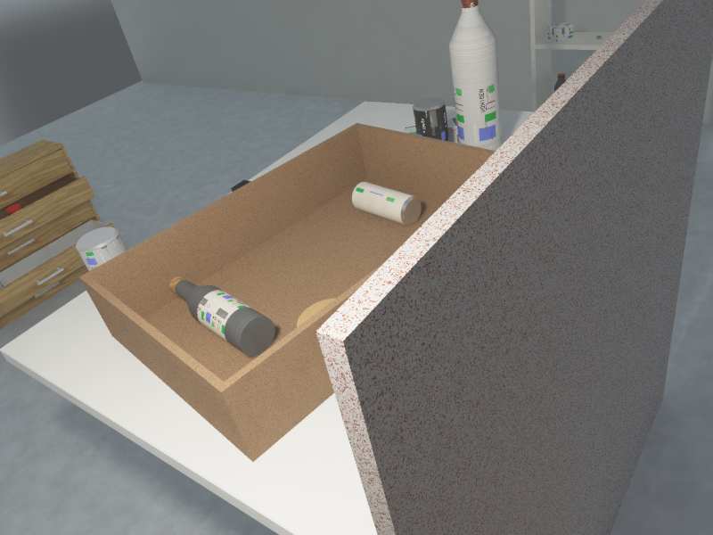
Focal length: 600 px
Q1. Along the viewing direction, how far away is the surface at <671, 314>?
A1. 142.3 cm.

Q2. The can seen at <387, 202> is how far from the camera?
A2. 106.3 cm.

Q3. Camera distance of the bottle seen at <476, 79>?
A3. 112.4 cm.

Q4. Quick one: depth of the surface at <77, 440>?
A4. 193.8 cm.

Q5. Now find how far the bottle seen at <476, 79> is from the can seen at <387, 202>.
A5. 29.9 cm.

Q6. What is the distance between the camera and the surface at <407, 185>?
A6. 117.5 cm.

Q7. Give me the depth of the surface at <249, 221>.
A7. 108.1 cm.

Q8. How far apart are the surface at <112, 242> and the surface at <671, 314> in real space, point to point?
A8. 124.1 cm.

